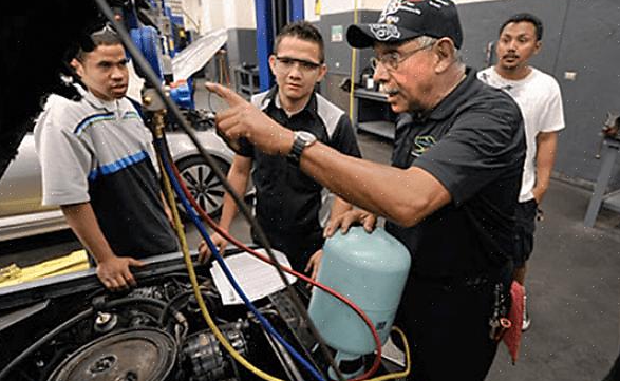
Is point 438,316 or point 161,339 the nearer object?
point 161,339

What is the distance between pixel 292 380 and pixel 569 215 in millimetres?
3557

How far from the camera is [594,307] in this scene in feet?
7.25

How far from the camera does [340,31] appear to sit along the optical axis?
19.9 ft

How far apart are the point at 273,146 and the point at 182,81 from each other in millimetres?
1985

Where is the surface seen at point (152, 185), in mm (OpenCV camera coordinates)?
(-682, -23, 1510)

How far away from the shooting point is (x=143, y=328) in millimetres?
759

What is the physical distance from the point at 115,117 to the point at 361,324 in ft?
3.93

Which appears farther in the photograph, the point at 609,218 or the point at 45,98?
the point at 609,218

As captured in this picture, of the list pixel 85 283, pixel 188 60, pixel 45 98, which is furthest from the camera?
pixel 188 60

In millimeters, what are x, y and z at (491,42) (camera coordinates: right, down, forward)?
(2209, -1798, 4323)

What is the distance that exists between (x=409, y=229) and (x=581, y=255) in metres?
2.46

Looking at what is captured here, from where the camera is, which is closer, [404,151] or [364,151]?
[404,151]

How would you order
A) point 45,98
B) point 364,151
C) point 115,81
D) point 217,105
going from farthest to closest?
point 217,105 → point 364,151 → point 115,81 → point 45,98

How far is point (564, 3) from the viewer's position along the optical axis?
3608 mm

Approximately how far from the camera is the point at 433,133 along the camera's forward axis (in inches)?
40.1

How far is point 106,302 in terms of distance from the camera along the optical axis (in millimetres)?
928

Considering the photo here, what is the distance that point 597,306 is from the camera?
222cm

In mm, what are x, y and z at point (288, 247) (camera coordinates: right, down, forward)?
(-96, 260, 1600)

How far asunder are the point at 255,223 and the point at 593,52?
444 cm

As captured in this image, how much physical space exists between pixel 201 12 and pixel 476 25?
1247 cm

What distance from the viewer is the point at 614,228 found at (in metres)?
3.07

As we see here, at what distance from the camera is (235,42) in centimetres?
1028
